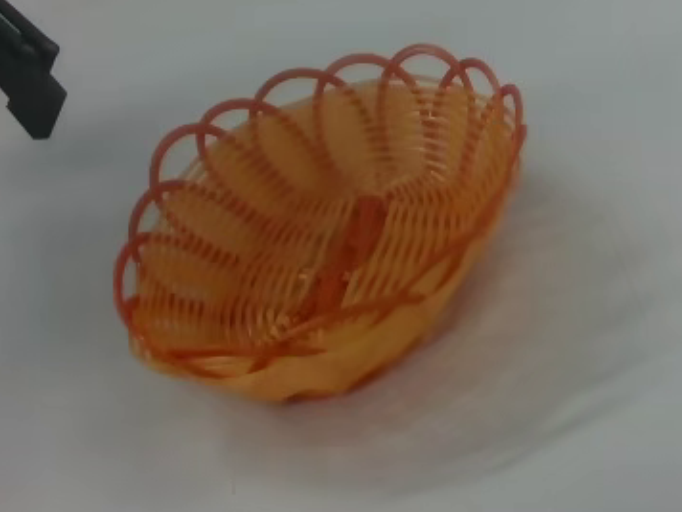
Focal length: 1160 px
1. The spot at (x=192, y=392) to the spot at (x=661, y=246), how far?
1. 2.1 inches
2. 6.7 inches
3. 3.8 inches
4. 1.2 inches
2. 6.7 inches
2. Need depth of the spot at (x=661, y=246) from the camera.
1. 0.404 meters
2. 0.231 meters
1. 0.404 meters
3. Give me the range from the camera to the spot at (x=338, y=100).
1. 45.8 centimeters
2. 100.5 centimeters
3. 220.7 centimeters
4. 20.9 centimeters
1. 45.8 centimeters
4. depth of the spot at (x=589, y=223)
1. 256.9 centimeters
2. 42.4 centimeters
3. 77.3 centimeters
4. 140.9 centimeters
2. 42.4 centimeters
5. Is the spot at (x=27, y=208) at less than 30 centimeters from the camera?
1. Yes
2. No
2. No
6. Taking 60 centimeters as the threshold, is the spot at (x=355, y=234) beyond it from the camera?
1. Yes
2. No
2. No
